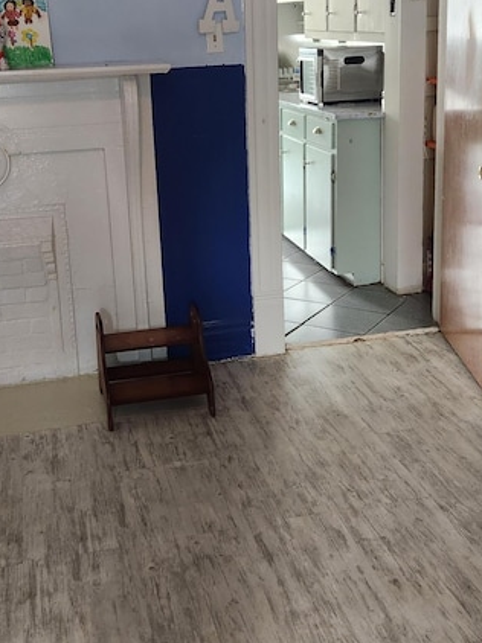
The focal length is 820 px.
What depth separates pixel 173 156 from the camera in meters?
3.25

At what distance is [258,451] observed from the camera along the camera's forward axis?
2918 millimetres

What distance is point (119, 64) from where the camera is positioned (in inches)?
118

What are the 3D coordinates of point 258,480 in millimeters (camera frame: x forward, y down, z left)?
(2749, 512, -56)

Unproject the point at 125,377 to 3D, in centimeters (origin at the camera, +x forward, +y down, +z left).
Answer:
(335, 22, 47)

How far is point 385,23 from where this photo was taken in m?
4.06

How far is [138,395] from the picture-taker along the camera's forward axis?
3.11 meters

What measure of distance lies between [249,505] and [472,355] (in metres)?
1.23

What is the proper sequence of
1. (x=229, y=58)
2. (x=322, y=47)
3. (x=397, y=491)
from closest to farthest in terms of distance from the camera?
(x=397, y=491)
(x=229, y=58)
(x=322, y=47)

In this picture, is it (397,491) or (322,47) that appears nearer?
(397,491)

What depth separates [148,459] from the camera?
2.89 meters

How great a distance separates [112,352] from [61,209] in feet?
1.99

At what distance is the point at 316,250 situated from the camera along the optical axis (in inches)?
186

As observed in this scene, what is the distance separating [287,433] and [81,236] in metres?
1.12

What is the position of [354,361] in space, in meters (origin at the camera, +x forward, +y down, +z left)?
(3.57, 0.17, -0.49)

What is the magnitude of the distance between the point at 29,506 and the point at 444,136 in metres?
2.26

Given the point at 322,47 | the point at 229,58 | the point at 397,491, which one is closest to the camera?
the point at 397,491

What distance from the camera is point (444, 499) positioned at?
2.61 m

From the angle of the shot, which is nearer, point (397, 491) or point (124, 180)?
point (397, 491)

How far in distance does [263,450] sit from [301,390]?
48 centimetres

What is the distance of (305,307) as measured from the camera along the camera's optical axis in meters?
4.22

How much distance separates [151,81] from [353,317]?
1.59 m

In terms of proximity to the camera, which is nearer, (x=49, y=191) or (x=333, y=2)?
(x=49, y=191)
